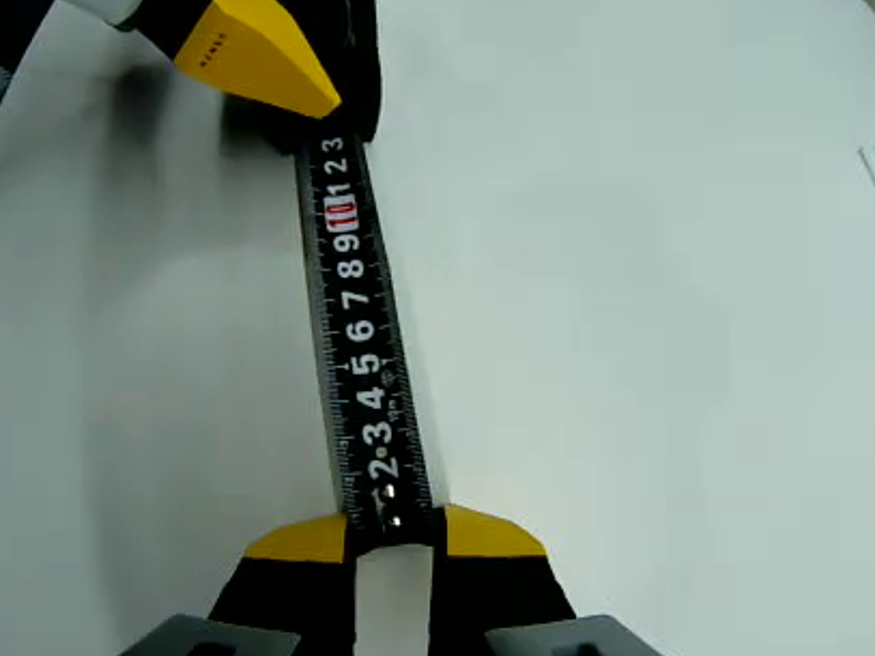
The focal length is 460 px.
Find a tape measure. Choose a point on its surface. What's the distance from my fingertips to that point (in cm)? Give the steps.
Where the fingertips would meet: pixel (409, 489), depth ≈ 12.5 cm
Tape measure: pixel (370, 405), depth ≈ 11.4 cm
Ahead = object depth - fingertip depth = 11.4 - 12.5 = -1.1 cm
Right of the fingertips ≈ -1.0 cm
Down from the fingertips ≈ -3.0 cm
Straight-line distance = sqrt(ahead^2 + right^2 + down^2) = sqrt((-1.1)^2 + (-1.0)^2 + (-3.0)^2) = 3.3 cm
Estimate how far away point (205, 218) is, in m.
0.155
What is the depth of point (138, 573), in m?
0.113
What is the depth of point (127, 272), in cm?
14.8
